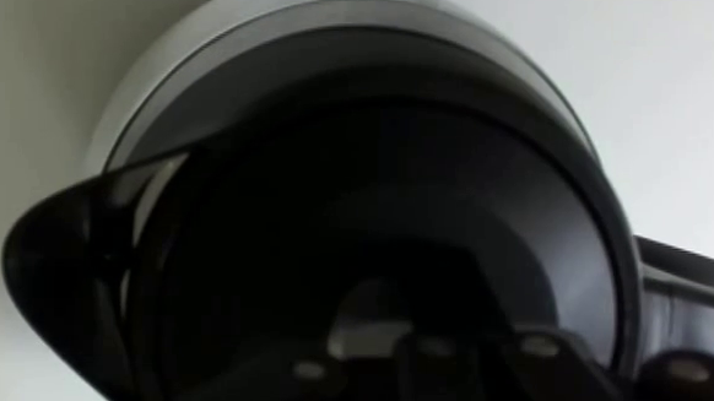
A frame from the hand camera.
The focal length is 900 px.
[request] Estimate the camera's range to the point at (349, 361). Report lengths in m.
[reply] Around 0.133 m.
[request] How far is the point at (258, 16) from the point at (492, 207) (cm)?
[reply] It comes to 8.0 cm.
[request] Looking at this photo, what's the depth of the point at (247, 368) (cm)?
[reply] It's 12.0 cm away.
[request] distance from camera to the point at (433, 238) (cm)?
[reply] Around 17.2 cm.
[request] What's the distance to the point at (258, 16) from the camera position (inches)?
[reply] 8.6 in or so.
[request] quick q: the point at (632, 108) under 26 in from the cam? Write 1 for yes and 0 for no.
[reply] 1
